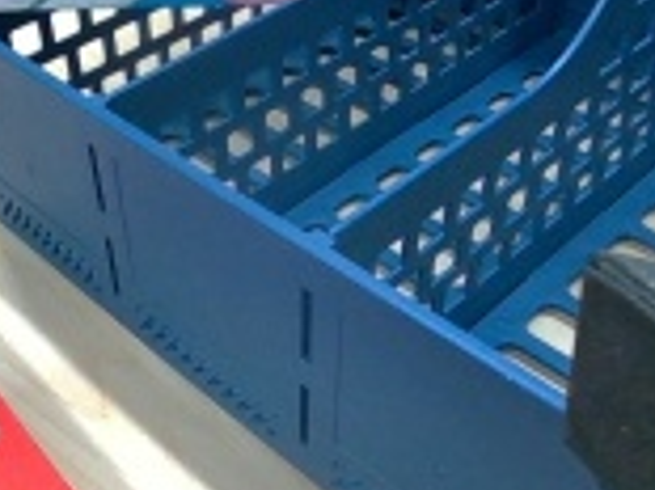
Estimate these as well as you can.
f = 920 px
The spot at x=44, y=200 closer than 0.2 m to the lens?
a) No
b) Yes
a
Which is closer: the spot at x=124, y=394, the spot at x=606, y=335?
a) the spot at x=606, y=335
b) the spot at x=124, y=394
a
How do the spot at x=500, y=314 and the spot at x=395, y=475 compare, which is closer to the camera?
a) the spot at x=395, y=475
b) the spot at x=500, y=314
a
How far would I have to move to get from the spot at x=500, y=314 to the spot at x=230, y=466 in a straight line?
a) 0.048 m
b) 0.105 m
b
